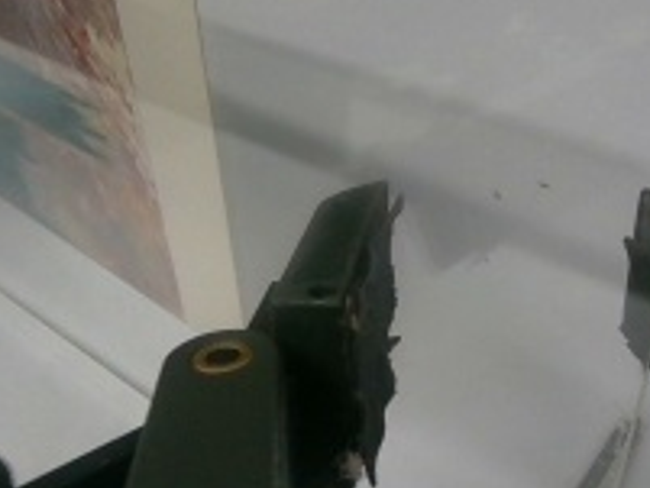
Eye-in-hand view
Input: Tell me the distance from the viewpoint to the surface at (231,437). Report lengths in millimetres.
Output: 65
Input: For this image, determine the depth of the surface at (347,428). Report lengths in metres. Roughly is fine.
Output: 0.08
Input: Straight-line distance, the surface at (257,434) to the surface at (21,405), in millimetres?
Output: 216
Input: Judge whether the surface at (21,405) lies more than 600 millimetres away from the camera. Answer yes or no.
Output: No
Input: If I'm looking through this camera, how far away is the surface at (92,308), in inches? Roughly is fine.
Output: 11
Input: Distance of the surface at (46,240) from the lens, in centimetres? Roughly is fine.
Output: 31
